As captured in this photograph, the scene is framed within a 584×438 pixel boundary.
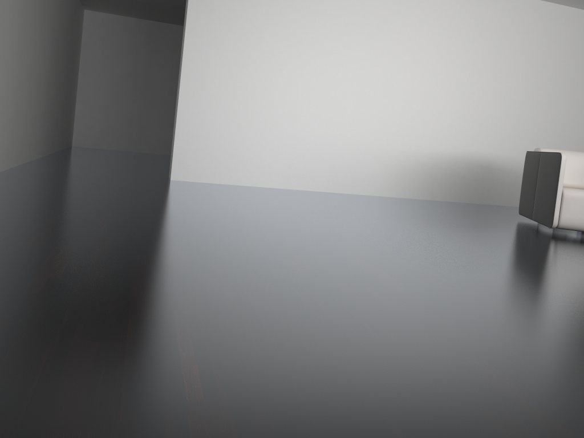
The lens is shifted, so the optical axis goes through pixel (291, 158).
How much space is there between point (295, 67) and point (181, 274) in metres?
3.65

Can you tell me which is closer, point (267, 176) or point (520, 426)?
point (520, 426)

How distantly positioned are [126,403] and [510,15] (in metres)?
6.11

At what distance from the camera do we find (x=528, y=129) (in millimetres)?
6099

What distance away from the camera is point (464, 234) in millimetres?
3557

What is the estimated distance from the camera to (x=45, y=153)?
240 inches

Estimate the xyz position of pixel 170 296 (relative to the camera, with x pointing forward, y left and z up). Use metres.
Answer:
(1.61, 0.39, -0.44)

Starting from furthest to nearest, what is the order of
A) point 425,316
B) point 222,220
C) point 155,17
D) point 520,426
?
point 155,17, point 222,220, point 425,316, point 520,426

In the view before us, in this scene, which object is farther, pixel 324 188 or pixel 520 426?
pixel 324 188

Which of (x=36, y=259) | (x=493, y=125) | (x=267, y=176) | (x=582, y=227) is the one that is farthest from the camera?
(x=493, y=125)

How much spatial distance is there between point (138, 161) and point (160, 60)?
2.54 m

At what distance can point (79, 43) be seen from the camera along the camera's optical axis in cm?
807

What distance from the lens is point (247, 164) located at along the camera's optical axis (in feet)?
16.9

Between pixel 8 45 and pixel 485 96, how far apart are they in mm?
4915

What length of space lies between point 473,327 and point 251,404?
2.99ft

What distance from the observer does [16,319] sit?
1311mm

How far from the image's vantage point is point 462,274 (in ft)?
7.72

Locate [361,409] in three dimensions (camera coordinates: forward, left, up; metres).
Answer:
(1.05, -0.15, -0.53)

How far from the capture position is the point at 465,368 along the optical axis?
4.31 feet

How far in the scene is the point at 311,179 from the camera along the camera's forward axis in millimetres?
5354

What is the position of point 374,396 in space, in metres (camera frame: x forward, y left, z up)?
(1.11, -0.18, -0.53)

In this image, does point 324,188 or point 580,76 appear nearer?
point 324,188

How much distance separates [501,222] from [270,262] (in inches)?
116
